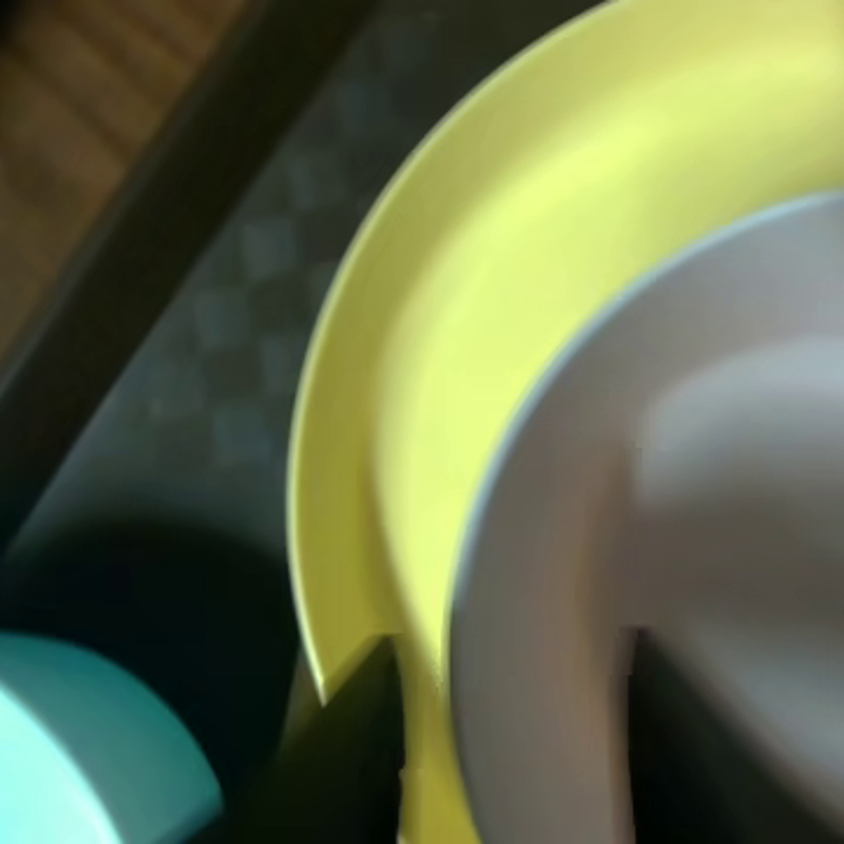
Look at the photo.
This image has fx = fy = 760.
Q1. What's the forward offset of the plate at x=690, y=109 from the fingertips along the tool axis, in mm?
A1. 80

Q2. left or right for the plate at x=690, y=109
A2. right

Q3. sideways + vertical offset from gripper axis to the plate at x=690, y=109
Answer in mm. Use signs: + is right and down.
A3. [35, -65]

